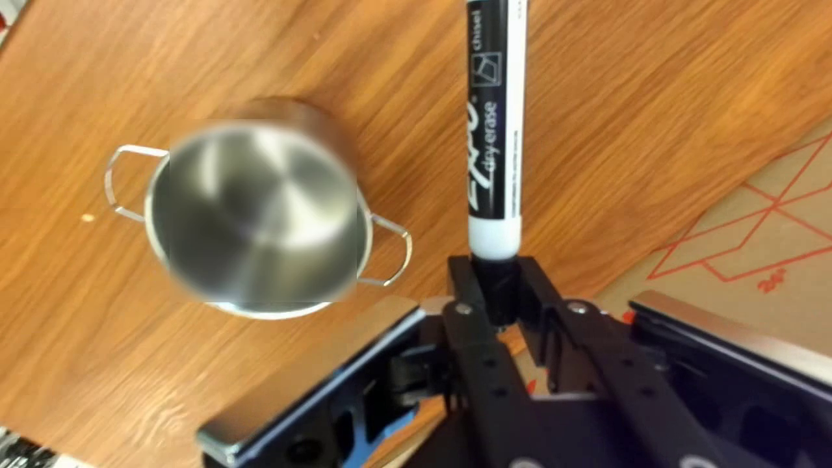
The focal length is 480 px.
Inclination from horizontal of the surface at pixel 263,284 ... 90 degrees
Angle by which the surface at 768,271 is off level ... 85 degrees
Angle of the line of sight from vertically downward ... 27 degrees
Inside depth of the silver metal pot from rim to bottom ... 2.7 inches
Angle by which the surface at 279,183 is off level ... 2 degrees
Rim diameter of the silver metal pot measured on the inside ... 3.6 inches
